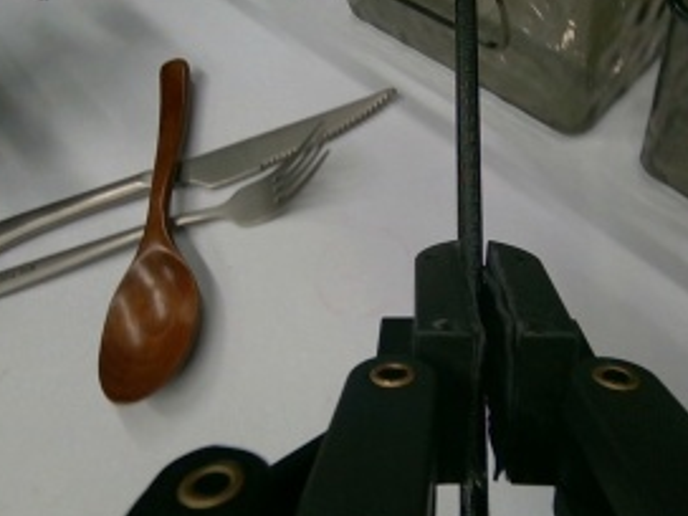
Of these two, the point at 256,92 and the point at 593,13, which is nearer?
the point at 593,13

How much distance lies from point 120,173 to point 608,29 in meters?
0.236

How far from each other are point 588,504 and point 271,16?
12.18 inches

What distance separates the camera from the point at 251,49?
30.6cm

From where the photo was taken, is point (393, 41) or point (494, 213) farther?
point (393, 41)

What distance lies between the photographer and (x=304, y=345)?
214 mm

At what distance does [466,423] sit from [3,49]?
422 mm

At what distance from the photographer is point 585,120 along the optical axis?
0.206 meters

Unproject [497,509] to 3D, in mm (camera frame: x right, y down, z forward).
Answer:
(47, 77, 165)

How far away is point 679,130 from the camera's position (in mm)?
166

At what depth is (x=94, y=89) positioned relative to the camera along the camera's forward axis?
334 millimetres

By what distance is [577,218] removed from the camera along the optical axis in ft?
0.647

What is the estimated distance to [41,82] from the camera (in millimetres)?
354

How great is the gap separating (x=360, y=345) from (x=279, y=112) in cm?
13.1

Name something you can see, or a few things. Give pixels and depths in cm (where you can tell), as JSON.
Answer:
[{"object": "thin black chopstick", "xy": [466, 94]}, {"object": "steel fork", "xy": [256, 198], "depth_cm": 25.1}, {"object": "steel knife", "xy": [196, 175], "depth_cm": 26.9}, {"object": "wooden spoon", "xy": [150, 271], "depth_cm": 23.6}]

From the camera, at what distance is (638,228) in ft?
0.615

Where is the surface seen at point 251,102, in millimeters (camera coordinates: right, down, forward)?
(-46, -79, 286)

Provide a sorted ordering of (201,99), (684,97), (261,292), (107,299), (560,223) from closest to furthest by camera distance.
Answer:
(684,97), (560,223), (261,292), (107,299), (201,99)
